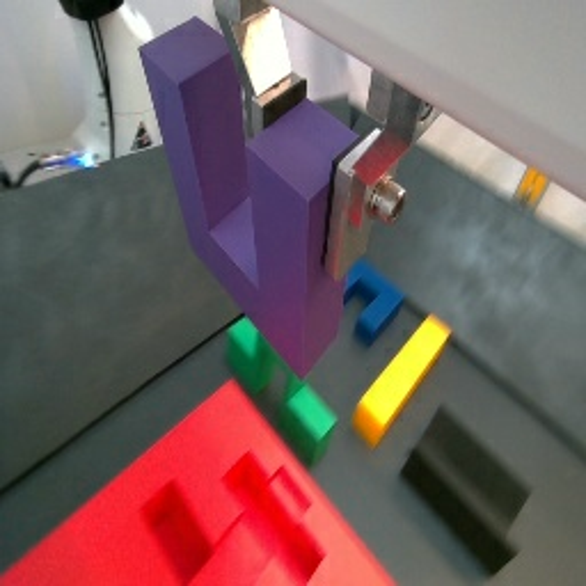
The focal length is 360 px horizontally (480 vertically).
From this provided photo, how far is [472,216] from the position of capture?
0.61 m

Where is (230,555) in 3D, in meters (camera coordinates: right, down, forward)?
(-0.049, 0.171, 0.313)

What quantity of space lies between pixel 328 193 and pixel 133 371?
0.39 metres

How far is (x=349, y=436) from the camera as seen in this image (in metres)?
0.46

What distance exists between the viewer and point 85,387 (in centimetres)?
39.9

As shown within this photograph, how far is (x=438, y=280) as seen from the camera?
61.6cm

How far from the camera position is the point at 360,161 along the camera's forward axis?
111 millimetres

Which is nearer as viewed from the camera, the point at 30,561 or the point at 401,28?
the point at 401,28

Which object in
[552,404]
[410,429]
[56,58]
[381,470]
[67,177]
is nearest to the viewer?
[67,177]

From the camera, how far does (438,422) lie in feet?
1.51

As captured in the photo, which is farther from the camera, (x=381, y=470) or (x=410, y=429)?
(x=410, y=429)

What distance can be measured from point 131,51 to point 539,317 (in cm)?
68.5

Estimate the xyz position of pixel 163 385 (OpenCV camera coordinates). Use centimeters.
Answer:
(-15.6, 8.6, 45.5)

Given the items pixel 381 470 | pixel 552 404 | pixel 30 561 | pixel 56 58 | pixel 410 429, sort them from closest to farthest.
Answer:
1. pixel 30 561
2. pixel 381 470
3. pixel 410 429
4. pixel 552 404
5. pixel 56 58

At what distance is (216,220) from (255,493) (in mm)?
259

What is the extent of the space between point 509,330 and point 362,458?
305 millimetres

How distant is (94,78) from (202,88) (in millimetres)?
490

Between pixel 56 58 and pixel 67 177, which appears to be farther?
pixel 56 58

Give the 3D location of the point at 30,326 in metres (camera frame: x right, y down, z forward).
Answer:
(-0.265, 0.024, 0.368)

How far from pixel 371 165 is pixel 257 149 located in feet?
0.13

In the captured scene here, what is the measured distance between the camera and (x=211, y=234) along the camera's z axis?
19.4 cm

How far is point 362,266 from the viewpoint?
624 millimetres

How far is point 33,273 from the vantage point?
1.218ft
